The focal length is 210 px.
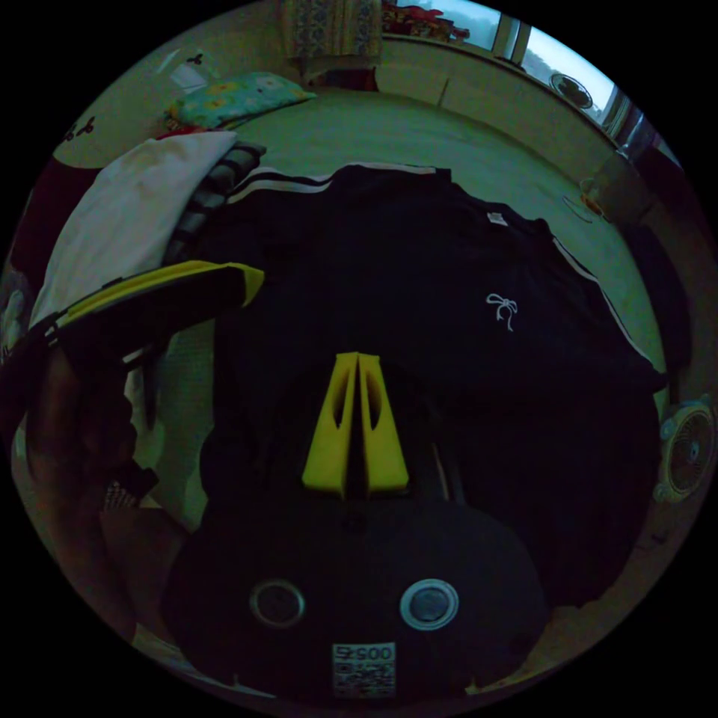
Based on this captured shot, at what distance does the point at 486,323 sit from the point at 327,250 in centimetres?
18.8

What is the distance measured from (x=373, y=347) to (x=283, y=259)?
139mm

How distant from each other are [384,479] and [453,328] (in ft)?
0.575

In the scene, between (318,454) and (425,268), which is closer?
(318,454)

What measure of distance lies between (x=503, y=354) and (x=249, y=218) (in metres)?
0.344

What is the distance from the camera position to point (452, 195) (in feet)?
0.775

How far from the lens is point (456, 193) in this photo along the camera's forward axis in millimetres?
240

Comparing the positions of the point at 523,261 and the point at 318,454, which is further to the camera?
the point at 523,261

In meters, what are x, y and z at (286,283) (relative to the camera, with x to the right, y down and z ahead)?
(-0.075, -0.082, 0.197)

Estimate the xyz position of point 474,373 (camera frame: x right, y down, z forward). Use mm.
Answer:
(110, 8, 187)

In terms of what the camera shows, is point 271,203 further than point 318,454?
Yes

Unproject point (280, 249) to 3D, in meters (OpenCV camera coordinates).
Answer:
(-0.091, -0.132, 0.209)

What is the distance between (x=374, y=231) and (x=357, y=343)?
0.457 feet

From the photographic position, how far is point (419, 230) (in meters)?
0.219

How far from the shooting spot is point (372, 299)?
198mm

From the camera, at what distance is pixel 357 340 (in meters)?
0.189

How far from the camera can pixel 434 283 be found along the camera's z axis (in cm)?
20.5

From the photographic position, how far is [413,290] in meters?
0.202

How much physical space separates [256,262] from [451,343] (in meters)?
0.221

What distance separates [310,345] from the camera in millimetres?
184

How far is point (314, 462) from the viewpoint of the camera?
0.066m
